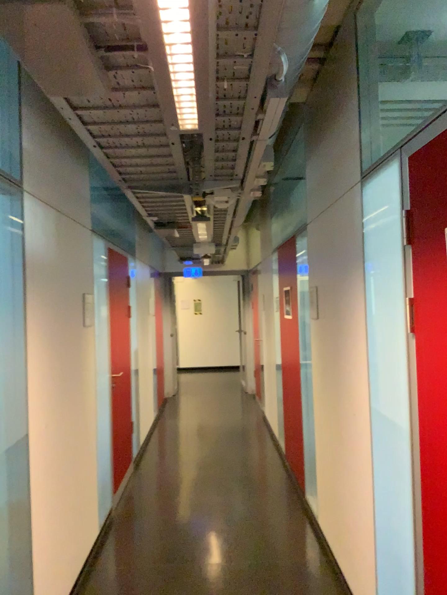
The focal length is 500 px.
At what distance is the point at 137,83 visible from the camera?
1.59 meters

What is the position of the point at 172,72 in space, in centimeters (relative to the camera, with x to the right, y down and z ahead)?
(-14, -60, 137)

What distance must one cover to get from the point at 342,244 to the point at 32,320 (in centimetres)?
154

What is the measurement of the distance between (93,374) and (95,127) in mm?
1939

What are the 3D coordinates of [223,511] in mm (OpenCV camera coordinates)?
(7, 1678, 3805)

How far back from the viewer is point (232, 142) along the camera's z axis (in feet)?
7.31

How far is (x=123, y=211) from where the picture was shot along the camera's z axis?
3.99 m

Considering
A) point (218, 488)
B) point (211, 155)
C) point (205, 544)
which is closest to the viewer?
point (211, 155)

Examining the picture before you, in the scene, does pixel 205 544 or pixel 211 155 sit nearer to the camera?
pixel 211 155

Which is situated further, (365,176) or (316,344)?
(316,344)

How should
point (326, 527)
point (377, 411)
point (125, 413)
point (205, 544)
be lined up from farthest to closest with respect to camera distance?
point (125, 413)
point (205, 544)
point (326, 527)
point (377, 411)

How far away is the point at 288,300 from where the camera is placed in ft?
14.1

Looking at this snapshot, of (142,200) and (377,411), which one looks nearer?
(377,411)

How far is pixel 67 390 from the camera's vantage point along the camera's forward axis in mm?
2801

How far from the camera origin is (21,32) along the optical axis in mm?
1151

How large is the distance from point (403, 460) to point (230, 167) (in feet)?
5.28

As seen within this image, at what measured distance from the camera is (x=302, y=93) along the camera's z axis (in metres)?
3.36

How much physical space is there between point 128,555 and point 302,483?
1438 millimetres

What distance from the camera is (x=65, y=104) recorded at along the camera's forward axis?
5.65 ft

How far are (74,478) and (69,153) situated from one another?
6.26 feet

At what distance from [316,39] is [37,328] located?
6.67 ft

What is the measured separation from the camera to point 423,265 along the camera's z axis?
1631mm

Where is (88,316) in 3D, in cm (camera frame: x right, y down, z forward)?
(-90, 17, 334)
